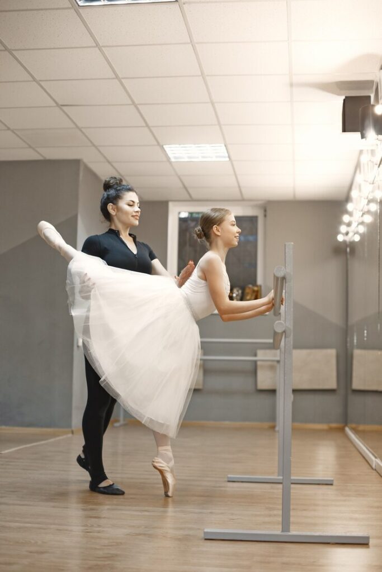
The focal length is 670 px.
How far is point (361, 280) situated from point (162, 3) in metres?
3.08

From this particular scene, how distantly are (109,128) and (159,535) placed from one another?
3.90m

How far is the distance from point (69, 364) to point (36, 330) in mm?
441

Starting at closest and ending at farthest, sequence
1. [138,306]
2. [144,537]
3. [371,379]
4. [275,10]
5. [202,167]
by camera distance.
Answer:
[144,537]
[138,306]
[275,10]
[371,379]
[202,167]

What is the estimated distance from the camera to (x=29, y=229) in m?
6.34

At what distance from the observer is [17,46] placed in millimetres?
4078

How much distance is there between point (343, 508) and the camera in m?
2.88

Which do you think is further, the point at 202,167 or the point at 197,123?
the point at 202,167

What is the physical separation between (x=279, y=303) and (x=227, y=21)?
1.99m

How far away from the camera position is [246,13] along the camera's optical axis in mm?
3607

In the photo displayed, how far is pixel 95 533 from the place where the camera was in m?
2.27

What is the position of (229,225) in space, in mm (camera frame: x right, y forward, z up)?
(164, 2869, 256)

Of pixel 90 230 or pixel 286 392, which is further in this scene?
pixel 90 230

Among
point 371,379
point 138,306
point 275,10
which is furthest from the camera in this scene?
point 371,379

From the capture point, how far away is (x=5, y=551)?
2.03m

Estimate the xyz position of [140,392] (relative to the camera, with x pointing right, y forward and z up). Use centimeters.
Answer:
(-21, 274, -43)

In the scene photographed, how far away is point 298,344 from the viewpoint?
7.43m

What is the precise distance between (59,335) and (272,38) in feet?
11.2

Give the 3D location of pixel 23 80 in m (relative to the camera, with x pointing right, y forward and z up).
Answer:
(-1.14, 4.58, 1.40)

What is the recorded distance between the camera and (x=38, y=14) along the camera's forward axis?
369 cm

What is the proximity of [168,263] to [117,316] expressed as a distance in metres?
5.03

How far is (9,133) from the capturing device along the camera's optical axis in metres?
5.69
